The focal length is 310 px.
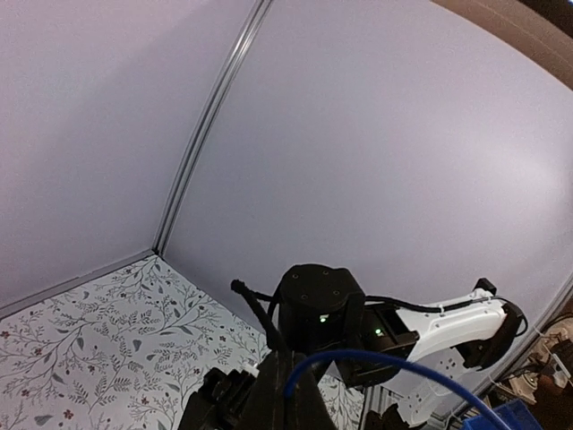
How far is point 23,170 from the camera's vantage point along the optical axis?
366mm

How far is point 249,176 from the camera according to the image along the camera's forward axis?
2.508 ft

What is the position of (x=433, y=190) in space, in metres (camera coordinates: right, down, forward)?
(0.336, -0.046, 0.627)

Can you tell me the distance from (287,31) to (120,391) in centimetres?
85.8

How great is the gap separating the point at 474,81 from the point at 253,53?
21.29 inches

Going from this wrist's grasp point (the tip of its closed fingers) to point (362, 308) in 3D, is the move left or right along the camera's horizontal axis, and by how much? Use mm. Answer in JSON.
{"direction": "right", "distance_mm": 69}

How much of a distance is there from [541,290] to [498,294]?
12.9cm

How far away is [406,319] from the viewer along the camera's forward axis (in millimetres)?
309

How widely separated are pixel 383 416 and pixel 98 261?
74.6 centimetres

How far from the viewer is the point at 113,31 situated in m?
0.386

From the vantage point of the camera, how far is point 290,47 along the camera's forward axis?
26.68 inches

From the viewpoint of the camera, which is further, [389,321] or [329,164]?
[329,164]

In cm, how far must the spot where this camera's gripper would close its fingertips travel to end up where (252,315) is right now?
75.3

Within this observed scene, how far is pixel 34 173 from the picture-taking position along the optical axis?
1.278 ft

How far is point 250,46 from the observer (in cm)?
70.8

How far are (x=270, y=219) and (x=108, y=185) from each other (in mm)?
395

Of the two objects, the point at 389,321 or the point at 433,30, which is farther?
the point at 433,30

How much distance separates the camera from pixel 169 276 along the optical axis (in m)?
0.781

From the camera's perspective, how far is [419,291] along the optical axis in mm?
669

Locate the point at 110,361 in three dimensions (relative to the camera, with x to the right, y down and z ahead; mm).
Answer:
(-326, 283, 464)

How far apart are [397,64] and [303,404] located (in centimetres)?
70.9

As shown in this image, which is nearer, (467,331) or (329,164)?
(467,331)

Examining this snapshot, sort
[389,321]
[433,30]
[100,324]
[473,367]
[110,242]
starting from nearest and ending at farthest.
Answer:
[389,321] → [473,367] → [100,324] → [433,30] → [110,242]

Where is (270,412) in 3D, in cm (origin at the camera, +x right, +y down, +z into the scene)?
(-0.3, 4.8, 6.1)

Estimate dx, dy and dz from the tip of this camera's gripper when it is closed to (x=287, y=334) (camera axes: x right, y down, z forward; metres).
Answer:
(0.003, 0.051, 0.147)

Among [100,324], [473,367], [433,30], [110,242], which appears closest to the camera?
[473,367]

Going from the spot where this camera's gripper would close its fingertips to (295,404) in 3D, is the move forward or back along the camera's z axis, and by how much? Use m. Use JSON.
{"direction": "back", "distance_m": 0.028}
